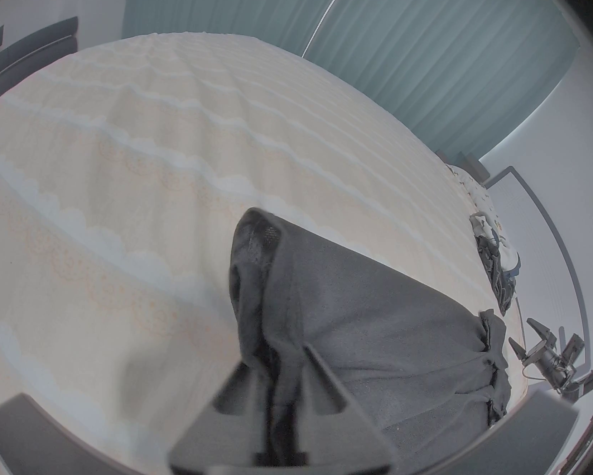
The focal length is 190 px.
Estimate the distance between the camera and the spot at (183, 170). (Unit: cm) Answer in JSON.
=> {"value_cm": 11}
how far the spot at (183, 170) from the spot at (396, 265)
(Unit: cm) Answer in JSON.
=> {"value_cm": 20}
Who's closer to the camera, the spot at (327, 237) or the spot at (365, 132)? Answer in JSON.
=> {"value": "spot at (327, 237)"}
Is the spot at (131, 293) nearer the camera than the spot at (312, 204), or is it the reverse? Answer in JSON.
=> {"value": "spot at (131, 293)"}
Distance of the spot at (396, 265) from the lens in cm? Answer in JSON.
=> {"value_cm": 17}
